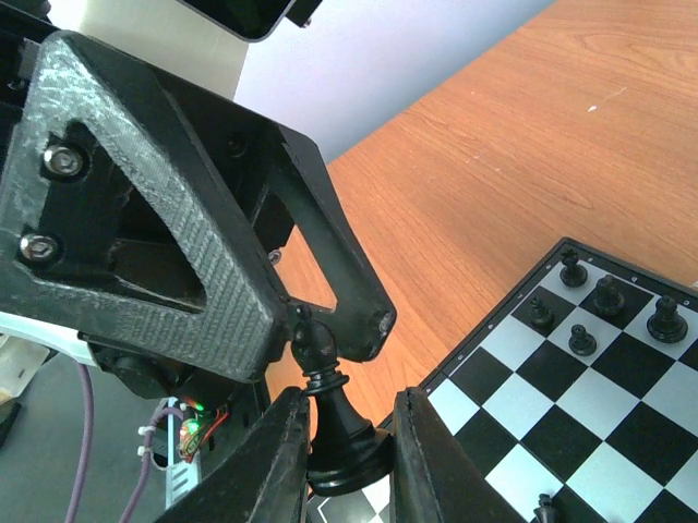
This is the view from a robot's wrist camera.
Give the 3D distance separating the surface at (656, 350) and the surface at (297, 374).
11.0 inches
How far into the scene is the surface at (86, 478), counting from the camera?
18.1 inches
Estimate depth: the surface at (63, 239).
3.7 inches
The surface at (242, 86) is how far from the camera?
22.5 inches
